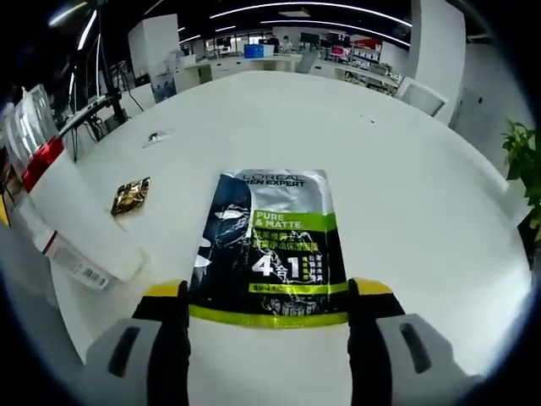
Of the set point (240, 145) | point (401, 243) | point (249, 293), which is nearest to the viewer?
point (249, 293)

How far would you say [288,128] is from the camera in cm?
27.3

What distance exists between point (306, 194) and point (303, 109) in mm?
257

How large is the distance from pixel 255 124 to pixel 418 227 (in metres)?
0.284

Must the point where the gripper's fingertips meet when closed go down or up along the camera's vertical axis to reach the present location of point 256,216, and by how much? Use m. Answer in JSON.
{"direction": "up", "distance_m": 0.044}

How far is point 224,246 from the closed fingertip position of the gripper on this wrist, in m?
0.051

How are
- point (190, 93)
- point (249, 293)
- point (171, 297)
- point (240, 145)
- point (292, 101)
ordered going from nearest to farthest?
point (171, 297) → point (249, 293) → point (240, 145) → point (292, 101) → point (190, 93)

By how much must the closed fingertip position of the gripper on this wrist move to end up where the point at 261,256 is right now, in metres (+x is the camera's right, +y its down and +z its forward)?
(-0.017, -0.015, 0.000)

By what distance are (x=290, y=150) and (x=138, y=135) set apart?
1.148 ft

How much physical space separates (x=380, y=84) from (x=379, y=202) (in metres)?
3.820

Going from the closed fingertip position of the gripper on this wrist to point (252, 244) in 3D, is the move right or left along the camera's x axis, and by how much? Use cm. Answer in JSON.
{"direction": "left", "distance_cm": 2.4}

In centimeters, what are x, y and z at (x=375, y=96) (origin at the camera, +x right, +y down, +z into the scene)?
(42.0, -41.7, 51.7)

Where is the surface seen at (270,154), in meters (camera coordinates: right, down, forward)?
(0.002, -0.062, 0.222)

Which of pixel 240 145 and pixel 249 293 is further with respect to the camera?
pixel 240 145

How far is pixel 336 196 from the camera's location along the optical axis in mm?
172

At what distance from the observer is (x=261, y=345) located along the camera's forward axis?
8.9cm

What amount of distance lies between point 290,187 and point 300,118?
0.625ft

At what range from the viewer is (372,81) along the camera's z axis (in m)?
2.536

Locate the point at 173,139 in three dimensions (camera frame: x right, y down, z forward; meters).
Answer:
(-0.169, -0.113, 0.270)

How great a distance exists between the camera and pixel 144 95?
4.217ft

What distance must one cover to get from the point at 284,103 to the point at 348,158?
0.769 feet

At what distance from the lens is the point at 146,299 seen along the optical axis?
7.1 cm

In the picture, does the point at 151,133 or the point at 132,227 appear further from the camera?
the point at 151,133

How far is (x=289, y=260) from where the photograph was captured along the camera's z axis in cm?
12.5

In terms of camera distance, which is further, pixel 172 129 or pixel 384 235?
pixel 172 129

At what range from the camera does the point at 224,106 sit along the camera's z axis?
1.199ft

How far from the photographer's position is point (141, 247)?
0.135 metres
